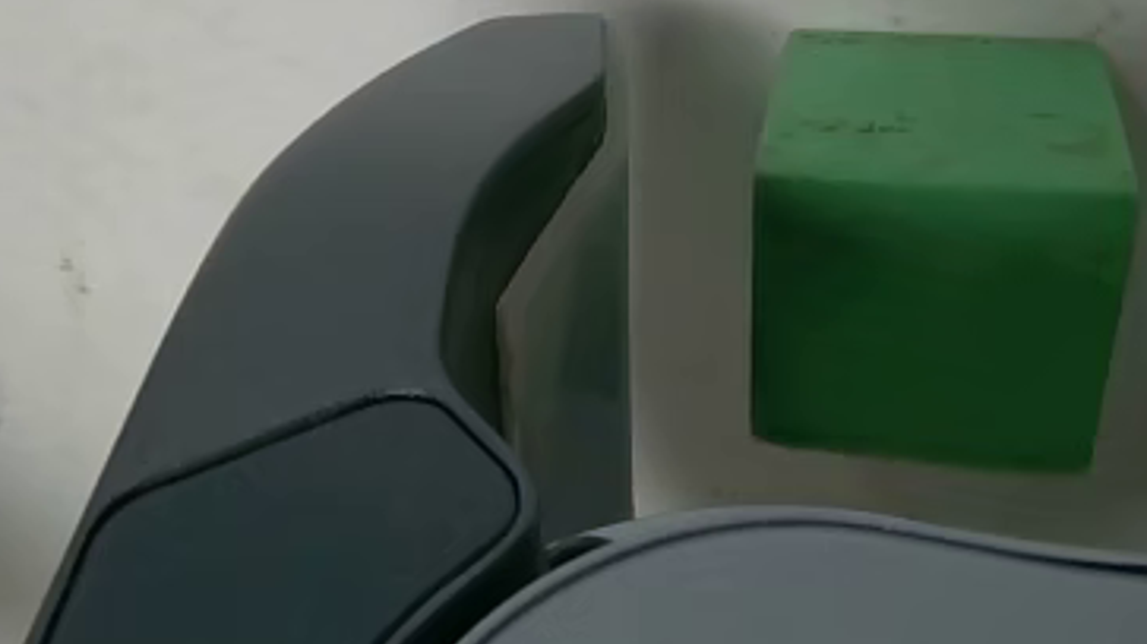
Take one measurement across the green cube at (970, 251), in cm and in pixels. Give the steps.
True span ~ 3.5 cm
Opposite edges: (754, 242), (1129, 259)
Apparent span = sqrt((1129 - 754)**2 + (259 - 242)**2) = 375 px
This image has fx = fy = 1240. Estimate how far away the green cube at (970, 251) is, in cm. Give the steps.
Depth = focal length * true span / apparent span = 1240 * 3.5 / 375 = 11.6 cm
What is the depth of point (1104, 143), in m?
0.125
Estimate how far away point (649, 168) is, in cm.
18.2
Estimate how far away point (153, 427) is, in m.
0.076
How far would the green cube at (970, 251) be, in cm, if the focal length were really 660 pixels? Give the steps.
Depth = focal length * true span / apparent span = 660 * 3.5 / 375 = 6.2 cm
